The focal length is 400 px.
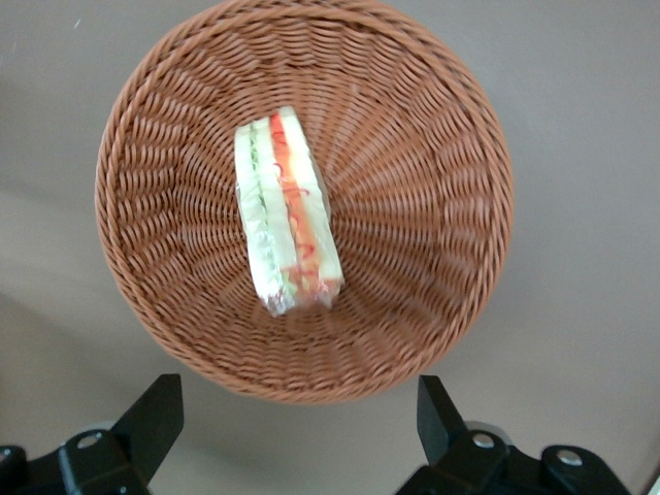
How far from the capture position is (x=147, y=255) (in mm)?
313

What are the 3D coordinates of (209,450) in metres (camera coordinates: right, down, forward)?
(-0.125, 0.201, 0.405)

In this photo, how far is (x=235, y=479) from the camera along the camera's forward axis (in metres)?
0.41

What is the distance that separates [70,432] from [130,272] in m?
0.24

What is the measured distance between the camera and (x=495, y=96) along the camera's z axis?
30.2 centimetres

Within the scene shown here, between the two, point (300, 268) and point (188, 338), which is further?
point (188, 338)

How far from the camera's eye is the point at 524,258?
33.3cm

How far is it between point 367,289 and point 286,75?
0.18 metres

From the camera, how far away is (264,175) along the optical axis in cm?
25.2

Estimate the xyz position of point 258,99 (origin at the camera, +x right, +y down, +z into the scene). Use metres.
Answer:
(-0.057, -0.117, 0.304)

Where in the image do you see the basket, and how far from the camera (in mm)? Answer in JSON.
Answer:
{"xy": [433, 206], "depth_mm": 316}

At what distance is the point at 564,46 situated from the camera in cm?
29.0

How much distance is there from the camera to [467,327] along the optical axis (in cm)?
29.6

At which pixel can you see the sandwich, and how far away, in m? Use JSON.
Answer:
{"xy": [287, 217], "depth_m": 0.232}

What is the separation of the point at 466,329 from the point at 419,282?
0.06 metres

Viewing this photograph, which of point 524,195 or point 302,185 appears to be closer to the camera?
point 302,185

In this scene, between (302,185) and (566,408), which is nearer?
(302,185)

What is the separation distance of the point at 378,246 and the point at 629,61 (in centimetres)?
22.6

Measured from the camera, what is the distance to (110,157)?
0.901 feet
